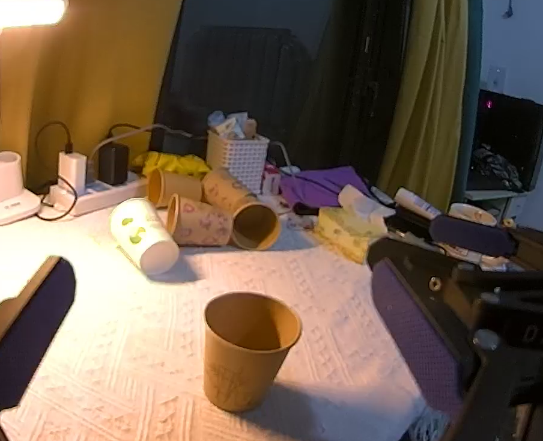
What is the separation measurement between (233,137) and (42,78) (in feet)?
1.234

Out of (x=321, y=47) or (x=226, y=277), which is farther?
(x=321, y=47)

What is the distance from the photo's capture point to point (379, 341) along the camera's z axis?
38.8 centimetres

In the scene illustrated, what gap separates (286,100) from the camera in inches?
45.66

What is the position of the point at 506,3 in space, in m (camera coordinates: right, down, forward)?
(1.517, -1.218, 1.625)

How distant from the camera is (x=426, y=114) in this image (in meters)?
1.168

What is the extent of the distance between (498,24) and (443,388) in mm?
2425

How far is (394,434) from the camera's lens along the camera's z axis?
0.266 metres

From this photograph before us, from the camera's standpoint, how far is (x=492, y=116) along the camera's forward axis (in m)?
1.667

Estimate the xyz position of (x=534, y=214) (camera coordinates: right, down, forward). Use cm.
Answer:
(138.7, 3.5, 157.5)

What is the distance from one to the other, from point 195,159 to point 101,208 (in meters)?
0.214

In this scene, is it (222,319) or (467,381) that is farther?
(222,319)

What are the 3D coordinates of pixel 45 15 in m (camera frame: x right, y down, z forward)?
(-0.255, -0.227, 0.311)

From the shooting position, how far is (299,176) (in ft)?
2.568

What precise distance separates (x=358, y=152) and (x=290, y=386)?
109.3 cm

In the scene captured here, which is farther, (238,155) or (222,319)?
(238,155)

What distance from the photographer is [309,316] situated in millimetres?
415

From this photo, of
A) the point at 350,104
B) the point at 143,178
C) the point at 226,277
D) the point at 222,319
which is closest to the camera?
the point at 222,319

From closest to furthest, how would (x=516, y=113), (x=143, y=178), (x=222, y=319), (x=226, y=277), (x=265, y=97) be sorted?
(x=222, y=319)
(x=226, y=277)
(x=143, y=178)
(x=265, y=97)
(x=516, y=113)

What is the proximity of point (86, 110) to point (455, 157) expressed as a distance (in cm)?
117.7

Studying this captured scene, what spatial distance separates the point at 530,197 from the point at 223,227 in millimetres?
1796

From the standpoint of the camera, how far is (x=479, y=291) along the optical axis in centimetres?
11.5

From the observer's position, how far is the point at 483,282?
0.118 metres
